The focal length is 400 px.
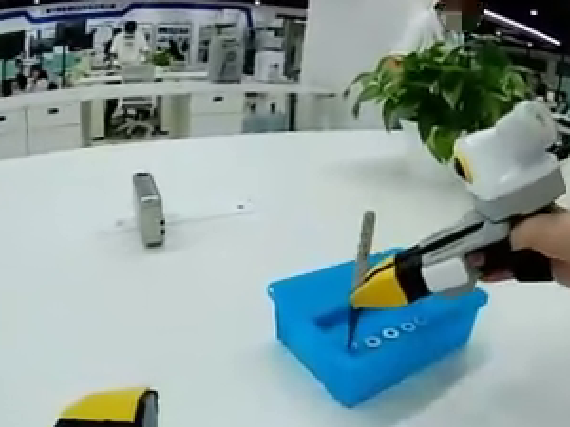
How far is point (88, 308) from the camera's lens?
1.235 ft

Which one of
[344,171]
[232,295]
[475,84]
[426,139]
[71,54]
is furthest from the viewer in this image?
[71,54]

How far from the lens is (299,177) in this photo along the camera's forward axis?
81.3 cm

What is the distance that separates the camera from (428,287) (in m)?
0.263

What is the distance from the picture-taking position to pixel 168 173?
80.8cm

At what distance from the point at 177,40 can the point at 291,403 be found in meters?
6.237

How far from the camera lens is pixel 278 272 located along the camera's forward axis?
465mm

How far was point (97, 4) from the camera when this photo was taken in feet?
17.282

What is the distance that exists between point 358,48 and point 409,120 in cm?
246.3

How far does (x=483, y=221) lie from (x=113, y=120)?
5203 mm

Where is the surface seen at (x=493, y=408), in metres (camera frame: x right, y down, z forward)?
(0.155, 0.158, 0.258)

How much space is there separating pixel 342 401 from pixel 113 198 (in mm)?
556

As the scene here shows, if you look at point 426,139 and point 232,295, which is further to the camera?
point 426,139

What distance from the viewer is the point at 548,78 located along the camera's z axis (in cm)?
411.4

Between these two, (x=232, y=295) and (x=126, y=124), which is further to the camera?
(x=126, y=124)

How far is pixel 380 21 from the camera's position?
281.2 cm

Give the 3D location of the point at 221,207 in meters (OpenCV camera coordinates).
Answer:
(-0.104, -0.009, 0.646)
